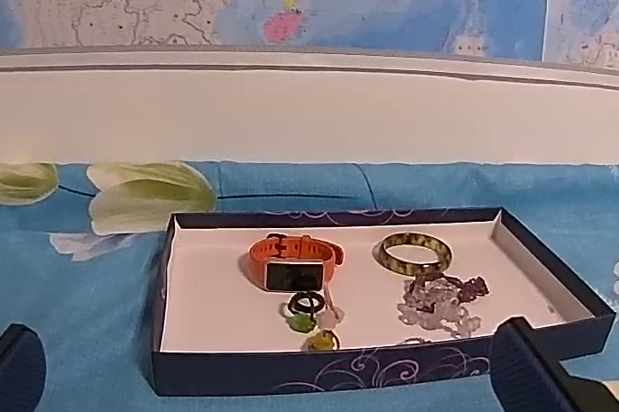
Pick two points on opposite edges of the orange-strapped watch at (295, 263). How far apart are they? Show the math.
True size ≈ 6.4 cm
Endpoints: (249, 261), (337, 265)
Size in the image = √((337 − 249)² + (265 − 261)²) = 88 px
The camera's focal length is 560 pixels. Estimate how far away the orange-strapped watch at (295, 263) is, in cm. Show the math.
Depth = focal length × true size ÷ size in the image = 560 × 6.4 ÷ 88 = 40.7 cm
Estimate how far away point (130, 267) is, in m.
0.419
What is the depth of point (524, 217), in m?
0.530
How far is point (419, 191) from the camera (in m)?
0.531
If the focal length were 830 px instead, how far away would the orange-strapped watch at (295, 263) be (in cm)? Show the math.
Depth = focal length × true size ÷ size in the image = 830 × 6.4 ÷ 88 = 60.4 cm
